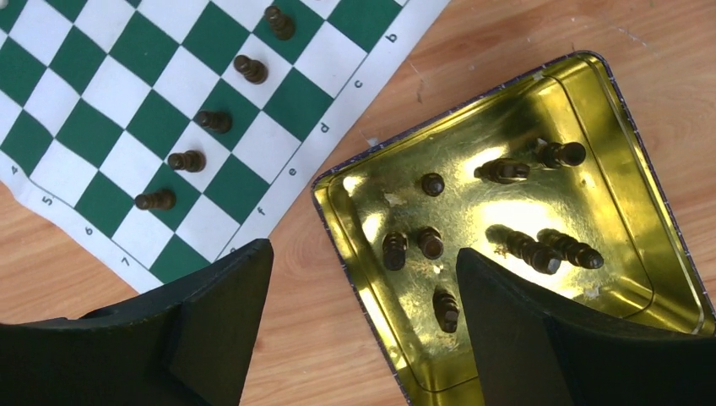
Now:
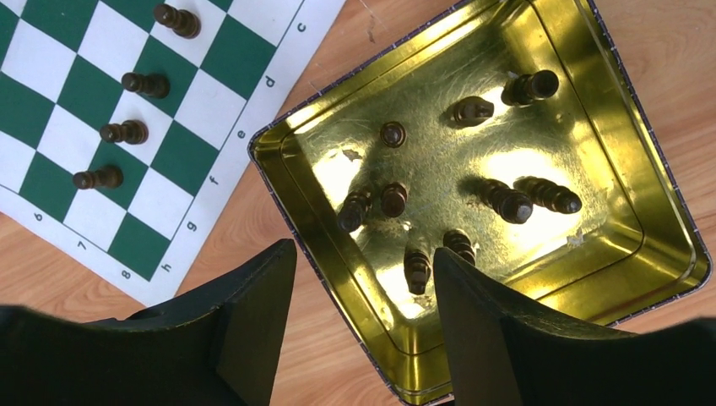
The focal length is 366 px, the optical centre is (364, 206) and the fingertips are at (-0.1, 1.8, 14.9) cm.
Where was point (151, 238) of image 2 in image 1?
[194, 260]
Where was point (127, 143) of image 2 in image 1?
[187, 171]
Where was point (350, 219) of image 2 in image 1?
[397, 259]
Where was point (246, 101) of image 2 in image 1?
[300, 142]
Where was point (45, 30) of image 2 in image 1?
[127, 66]
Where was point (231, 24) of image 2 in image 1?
[296, 75]
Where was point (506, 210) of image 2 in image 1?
[537, 261]
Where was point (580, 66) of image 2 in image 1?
[602, 139]
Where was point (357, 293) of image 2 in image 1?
[387, 326]
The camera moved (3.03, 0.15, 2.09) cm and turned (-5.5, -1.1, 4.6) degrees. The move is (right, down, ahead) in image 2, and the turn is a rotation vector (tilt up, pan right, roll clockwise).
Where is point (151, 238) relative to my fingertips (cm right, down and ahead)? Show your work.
Match in image 1: (194, 260)
Lens distortion: small
Without the rotation = (194, 260) rotated by (5.5, 1.1, -4.6) degrees = (208, 237)
Disparity in x = 208 - 151 = 57 px
Pixels from centre = 208 - 364 = -156 px
Depth = (focal length · move right - pixels from centre · move ahead) / disparity = (366 · 3.03 - (-156) · 2.09) / 57 = (1108.98 - (-326.04)) / 57 = 1435.02 / 57 = 25.2 cm
Right of the camera ≈ -14.8 cm
Down from the camera ≈ 2.2 cm
From the fingertips = (right, down, depth) - fingertips = (-14.8, 2.2, 25.2) - (-0.1, 1.8, 14.9) = (-14.7, 0.4, 10.3) cm
Between the fingers? no
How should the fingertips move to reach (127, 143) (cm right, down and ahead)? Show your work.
Match in image 1: (187, 171)
Lens distortion: small
Without the rotation = (187, 171) rotated by (5.5, 1.1, -4.6) degrees = (190, 150)
Disparity in x = 190 - 127 = 63 px
Pixels from centre = 190 - 364 = -174 px
Depth = (focal length · move right - pixels from centre · move ahead) / disparity = (366 · 3.03 - (-174) · 2.09) / 63 = (1108.98 - (-363.66)) / 63 = 1472.64 / 63 = 23.4 cm
Right of the camera ≈ -15.4 cm
Down from the camera ≈ -4.1 cm
From the fingertips = (right, down, depth) - fingertips = (-15.4, -4.1, 23.4) - (-0.1, 1.8, 14.9) = (-15.3, -5.9, 8.5) cm
Between the fingers? no
